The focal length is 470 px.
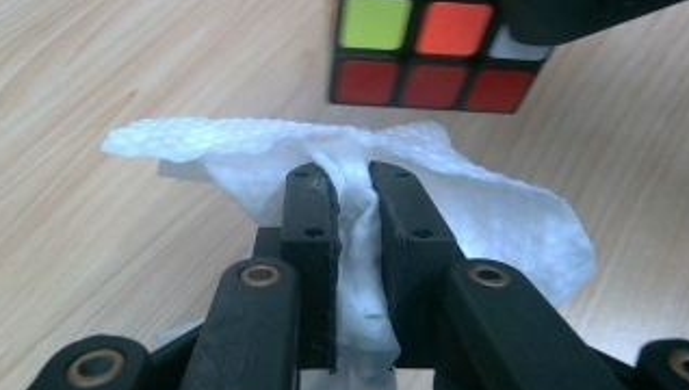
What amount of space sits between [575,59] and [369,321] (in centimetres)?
22.4

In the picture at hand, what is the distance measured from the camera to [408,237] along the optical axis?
7.6cm

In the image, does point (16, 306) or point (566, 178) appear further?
point (566, 178)

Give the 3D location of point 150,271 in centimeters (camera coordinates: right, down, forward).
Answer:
(-8.1, 3.2, 19.0)

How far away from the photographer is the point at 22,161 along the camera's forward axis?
213 millimetres

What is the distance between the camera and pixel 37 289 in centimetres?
18.5

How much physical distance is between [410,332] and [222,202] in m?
0.144

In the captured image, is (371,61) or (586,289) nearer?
(371,61)

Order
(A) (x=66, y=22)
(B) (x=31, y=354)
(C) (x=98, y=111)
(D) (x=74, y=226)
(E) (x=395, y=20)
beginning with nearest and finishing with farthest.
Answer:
(E) (x=395, y=20)
(B) (x=31, y=354)
(D) (x=74, y=226)
(C) (x=98, y=111)
(A) (x=66, y=22)

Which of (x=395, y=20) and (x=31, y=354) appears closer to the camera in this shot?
(x=395, y=20)

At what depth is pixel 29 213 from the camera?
0.659 feet

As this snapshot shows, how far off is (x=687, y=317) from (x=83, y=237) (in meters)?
0.246

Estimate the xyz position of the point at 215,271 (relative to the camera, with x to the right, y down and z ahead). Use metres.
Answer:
(-0.054, 0.032, 0.191)

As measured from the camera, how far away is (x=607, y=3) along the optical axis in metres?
0.098

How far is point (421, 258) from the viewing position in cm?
7.6

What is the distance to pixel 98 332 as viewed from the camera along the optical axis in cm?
17.7

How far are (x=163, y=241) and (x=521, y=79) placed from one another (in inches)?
5.95

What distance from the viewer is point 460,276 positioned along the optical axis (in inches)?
2.87

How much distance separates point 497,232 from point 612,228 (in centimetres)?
13.2

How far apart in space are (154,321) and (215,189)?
6.2 cm

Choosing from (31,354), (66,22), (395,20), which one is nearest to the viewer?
(395,20)

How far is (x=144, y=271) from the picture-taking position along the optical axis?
7.48 inches

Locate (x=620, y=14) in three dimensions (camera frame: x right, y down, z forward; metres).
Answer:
(0.057, -0.038, 0.102)
